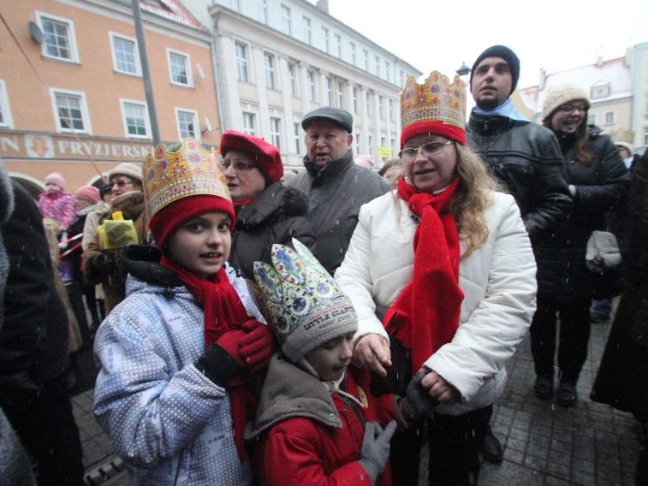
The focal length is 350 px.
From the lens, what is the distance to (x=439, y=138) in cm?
170

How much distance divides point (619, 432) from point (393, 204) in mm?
2412

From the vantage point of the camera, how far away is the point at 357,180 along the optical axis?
282cm

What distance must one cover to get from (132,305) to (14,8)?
57.9ft

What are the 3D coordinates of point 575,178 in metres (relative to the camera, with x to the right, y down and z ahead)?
(2.05, -0.53, 2.78)

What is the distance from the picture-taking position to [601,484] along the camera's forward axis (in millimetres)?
2042

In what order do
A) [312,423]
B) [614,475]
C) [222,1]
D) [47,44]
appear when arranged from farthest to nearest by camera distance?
[222,1] → [47,44] → [614,475] → [312,423]

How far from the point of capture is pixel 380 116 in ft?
102

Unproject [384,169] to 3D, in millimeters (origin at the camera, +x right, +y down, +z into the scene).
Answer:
(813, -973, 4608)

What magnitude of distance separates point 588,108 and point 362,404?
2915 mm

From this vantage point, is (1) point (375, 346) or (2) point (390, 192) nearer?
(1) point (375, 346)

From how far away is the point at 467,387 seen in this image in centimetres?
137

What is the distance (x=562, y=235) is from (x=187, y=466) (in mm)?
2869

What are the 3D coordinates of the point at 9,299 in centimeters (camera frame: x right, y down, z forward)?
(-140, 25, 160)

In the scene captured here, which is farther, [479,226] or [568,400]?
[568,400]

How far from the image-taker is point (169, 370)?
1.21m

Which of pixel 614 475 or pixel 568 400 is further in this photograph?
pixel 568 400

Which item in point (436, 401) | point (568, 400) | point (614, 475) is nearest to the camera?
point (436, 401)

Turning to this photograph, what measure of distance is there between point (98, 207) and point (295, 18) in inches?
982

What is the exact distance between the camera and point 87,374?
3.97m

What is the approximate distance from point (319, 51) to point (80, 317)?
2388cm

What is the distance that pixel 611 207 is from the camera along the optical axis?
274 centimetres

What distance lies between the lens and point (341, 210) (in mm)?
2650
